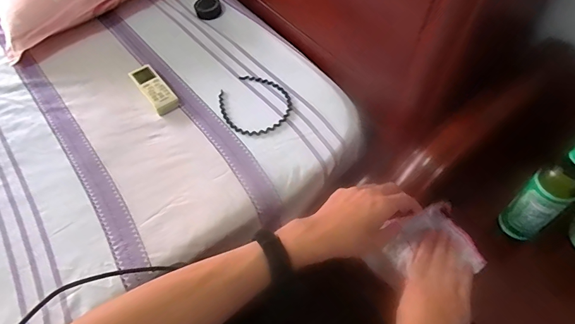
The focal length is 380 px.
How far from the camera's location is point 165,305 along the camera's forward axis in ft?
1.16

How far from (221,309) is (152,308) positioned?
2.56 inches

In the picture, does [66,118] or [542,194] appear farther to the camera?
[66,118]

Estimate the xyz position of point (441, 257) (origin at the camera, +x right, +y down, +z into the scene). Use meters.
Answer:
(0.214, 0.132, 0.522)

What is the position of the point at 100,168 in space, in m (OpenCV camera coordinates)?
(-0.310, 0.011, 0.623)

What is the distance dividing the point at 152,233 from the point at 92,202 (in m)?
0.12

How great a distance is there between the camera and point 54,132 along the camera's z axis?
0.67m

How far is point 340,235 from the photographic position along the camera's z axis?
1.368ft

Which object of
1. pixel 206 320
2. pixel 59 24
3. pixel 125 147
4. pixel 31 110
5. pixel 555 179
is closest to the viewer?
pixel 206 320

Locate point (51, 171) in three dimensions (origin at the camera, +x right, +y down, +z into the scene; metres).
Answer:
(-0.395, 0.015, 0.630)

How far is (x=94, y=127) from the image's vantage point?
661mm

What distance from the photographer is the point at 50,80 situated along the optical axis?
0.75m

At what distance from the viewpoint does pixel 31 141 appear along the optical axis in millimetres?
657

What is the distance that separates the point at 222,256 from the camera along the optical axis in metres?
0.39

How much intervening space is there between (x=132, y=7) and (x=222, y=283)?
0.80m

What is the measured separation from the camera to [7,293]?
519mm

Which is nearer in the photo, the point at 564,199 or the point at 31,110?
the point at 564,199

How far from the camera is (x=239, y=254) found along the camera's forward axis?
1.300ft

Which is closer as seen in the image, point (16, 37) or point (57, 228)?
point (57, 228)

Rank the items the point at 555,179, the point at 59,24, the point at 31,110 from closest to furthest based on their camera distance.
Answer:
1. the point at 555,179
2. the point at 31,110
3. the point at 59,24

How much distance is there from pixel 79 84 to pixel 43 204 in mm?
256

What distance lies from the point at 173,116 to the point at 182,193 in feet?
0.54

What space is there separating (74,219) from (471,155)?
638 mm
